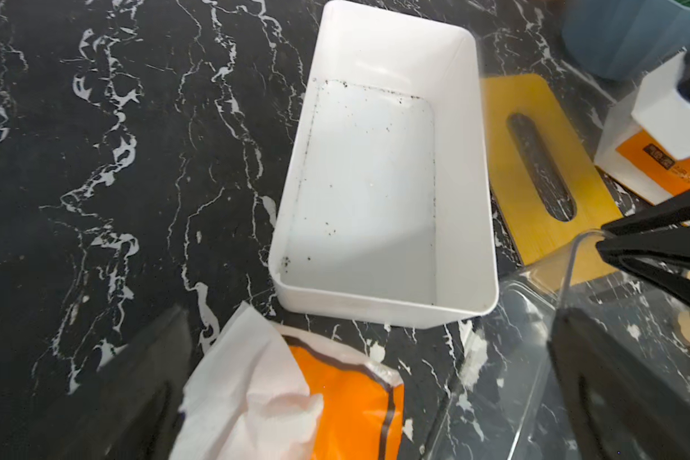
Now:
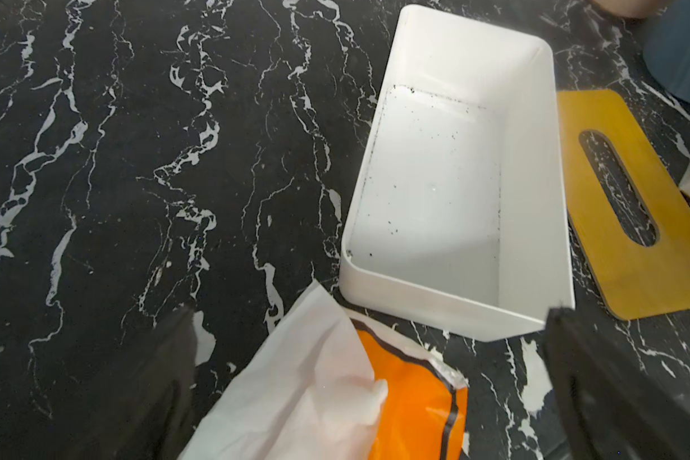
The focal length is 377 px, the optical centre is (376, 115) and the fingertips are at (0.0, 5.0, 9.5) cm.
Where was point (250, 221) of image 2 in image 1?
[177, 239]
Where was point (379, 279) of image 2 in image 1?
[313, 293]
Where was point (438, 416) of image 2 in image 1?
[375, 417]
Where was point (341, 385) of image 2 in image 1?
[275, 406]
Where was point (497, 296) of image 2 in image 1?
[435, 283]
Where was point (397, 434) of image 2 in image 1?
[334, 443]
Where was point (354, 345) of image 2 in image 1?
[287, 363]
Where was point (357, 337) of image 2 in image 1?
[290, 354]
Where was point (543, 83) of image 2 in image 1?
[467, 72]
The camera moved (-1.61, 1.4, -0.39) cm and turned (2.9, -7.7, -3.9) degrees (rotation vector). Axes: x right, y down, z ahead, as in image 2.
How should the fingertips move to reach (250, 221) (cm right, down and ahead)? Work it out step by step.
Match in image 1: (177, 239)
Lens distortion: small
Without the rotation = (177, 239) rotated by (-2.9, 7.7, 3.9) degrees = (227, 241)
Parallax in x = 227 - 250 = -23 px
Pixels from centre = 227 - 376 = -149 px
Depth = (focal length * move right - pixels from centre * move ahead) / parallax = (377 * (-1.61) - (-149) * (-0.39)) / (-23) = (-606.97 - 58.11) / (-23) = -665.08 / (-23) = 28.9 cm
Right of the camera ~ -9.7 cm
Down from the camera ~ 7.6 cm
Offset = (right, down, depth) - fingertips = (-9.7, 7.6, 28.9) - (0.0, 5.0, 9.5) = (-9.7, 2.6, 19.4) cm
Is that point where the fingertips would close? no
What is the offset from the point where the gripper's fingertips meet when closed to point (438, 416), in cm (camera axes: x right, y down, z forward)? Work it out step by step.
Match in image 1: (375, 417)
Lens distortion: small
Without the rotation = (375, 417) rotated by (-2.9, 7.7, 3.9) degrees = (405, 452)
Parallax in y = 452 - 416 = 36 px
Pixels from centre = 452 - 115 = 337 px
Depth = (focal length * move down - pixels from centre * move ahead) / parallax = (377 * 1.4 - 337 * (-0.39)) / 36 = (527.8 - (-131.43)) / 36 = 659.23 / 36 = 18.3 cm
Right of the camera ~ 3.1 cm
Down from the camera ~ 13.7 cm
Offset = (right, down, depth) - fingertips = (3.1, 13.7, 18.3) - (0.0, 5.0, 9.5) = (3.1, 8.7, 8.8) cm
Is that point where the fingertips would close? no
